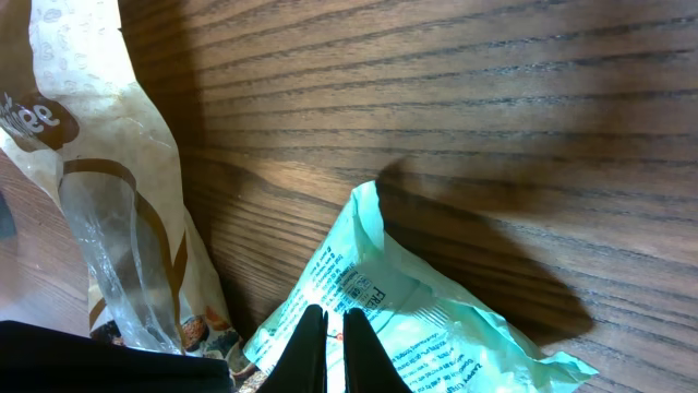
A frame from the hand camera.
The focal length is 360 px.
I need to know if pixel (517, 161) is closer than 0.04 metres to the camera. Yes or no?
no

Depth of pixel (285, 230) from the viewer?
0.152 metres

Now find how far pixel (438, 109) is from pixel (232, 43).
0.082 metres

